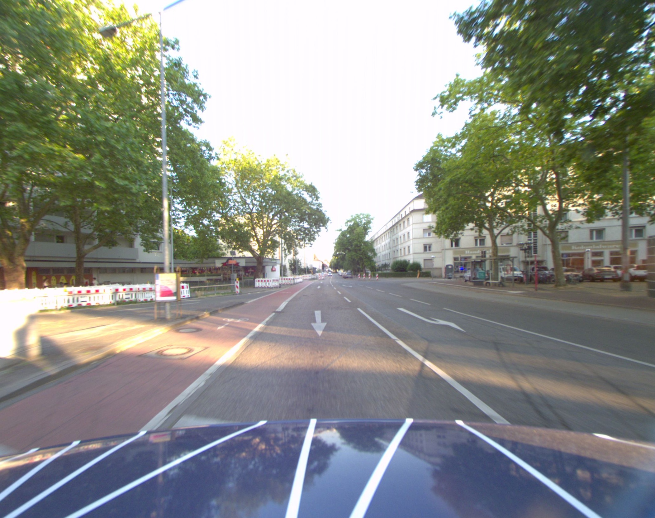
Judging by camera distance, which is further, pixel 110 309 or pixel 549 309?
pixel 110 309

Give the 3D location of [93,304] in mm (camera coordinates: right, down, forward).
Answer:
(-13317, 2604, 15369)

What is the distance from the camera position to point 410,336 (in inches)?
293

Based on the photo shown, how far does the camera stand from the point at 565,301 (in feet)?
49.2

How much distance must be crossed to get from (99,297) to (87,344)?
1601 centimetres

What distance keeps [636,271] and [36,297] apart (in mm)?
44142

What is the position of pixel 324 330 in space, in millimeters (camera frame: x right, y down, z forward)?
(-98, 2217, 8696)

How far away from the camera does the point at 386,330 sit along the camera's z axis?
8257mm

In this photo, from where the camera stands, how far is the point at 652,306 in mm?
12189

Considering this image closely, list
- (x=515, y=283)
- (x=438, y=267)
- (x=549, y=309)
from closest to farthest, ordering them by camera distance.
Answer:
1. (x=549, y=309)
2. (x=515, y=283)
3. (x=438, y=267)

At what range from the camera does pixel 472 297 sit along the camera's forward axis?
62.2ft

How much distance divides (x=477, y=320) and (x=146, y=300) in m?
18.5

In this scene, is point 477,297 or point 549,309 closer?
point 549,309

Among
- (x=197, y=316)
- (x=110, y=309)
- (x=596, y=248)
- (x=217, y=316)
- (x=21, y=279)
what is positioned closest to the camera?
(x=197, y=316)

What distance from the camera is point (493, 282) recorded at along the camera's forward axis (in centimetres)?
2911

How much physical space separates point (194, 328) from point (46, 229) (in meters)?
31.2

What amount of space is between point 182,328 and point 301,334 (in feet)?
12.2

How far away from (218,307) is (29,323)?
30.3 ft

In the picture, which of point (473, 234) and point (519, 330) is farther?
point (473, 234)

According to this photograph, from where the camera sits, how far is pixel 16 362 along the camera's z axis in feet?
13.8

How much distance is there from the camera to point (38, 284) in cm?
2663

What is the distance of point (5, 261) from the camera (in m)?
16.5

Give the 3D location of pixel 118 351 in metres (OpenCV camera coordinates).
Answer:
(-4.32, 1.90, 5.53)
